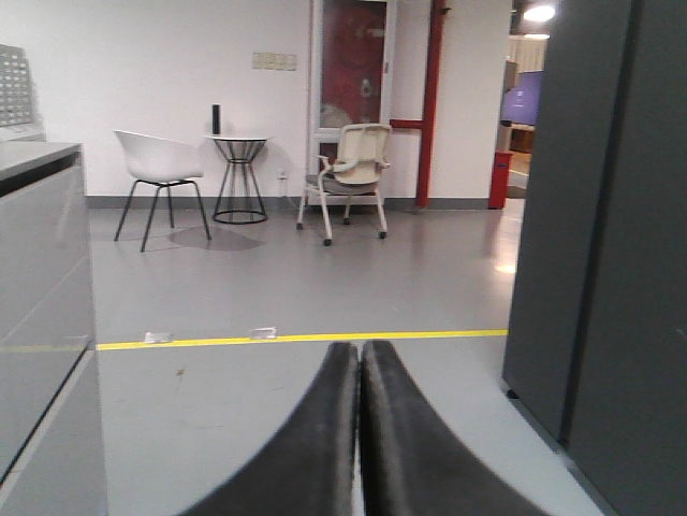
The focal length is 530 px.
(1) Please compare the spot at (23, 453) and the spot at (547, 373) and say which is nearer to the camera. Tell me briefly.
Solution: the spot at (23, 453)
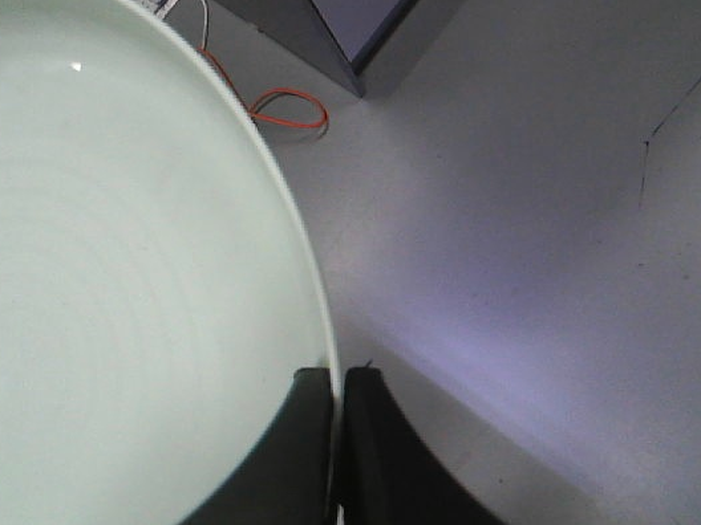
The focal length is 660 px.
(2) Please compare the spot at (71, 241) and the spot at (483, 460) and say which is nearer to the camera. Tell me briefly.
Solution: the spot at (71, 241)
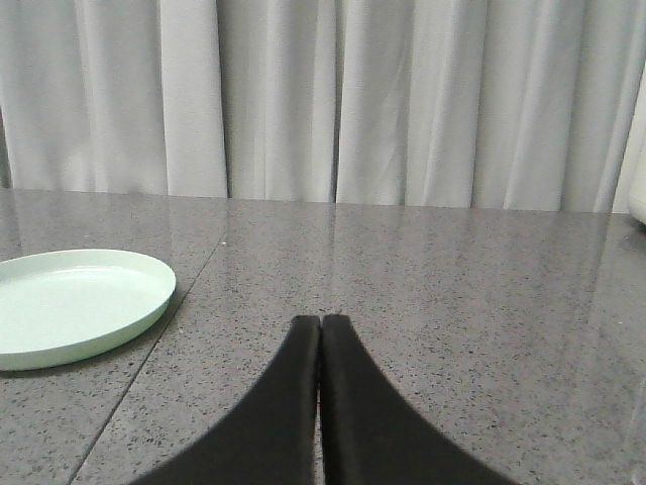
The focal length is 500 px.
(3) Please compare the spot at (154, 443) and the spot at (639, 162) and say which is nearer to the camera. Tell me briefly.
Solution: the spot at (154, 443)
